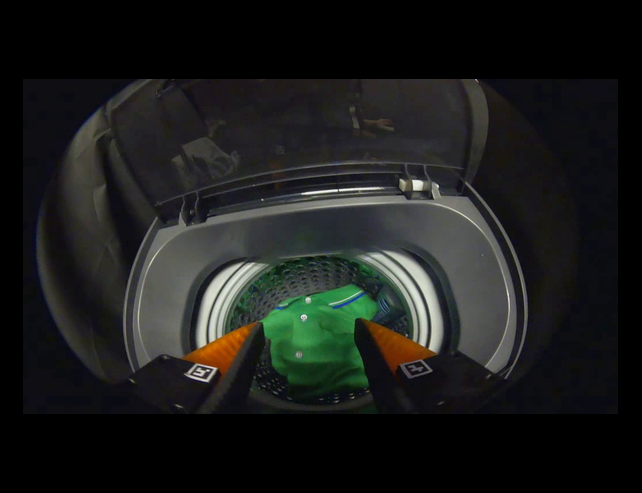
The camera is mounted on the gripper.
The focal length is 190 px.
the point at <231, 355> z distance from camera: 0.09 m
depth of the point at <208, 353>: 0.08 m
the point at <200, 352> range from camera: 0.08 m
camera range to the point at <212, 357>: 0.08 m
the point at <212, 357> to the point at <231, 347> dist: 0.02 m
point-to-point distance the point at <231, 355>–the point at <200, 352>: 0.02 m
